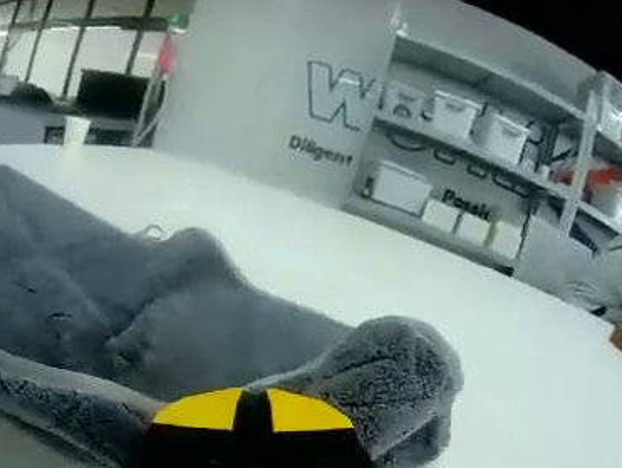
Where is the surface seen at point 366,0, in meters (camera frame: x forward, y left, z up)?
(2.409, -0.536, 1.854)

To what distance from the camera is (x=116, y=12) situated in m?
3.042

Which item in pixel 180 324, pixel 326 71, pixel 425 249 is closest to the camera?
pixel 180 324

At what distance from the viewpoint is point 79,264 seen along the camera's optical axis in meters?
0.261

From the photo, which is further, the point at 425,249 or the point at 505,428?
the point at 425,249

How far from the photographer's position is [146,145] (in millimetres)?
2627

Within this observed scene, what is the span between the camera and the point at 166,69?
240.6 centimetres

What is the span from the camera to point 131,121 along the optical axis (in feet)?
8.264

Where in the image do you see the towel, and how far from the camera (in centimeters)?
[141, 314], 22.7 centimeters

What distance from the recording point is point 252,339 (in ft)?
0.847

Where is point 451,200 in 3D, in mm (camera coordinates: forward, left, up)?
(2591, -1097, 248)

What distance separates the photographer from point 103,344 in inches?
6.73

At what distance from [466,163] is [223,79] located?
2.021 meters

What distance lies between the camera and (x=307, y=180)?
108.43 inches

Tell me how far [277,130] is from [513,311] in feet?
7.791

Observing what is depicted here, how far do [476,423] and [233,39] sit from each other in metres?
2.963

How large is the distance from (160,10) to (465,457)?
13.526 ft

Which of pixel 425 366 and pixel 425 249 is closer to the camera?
pixel 425 366
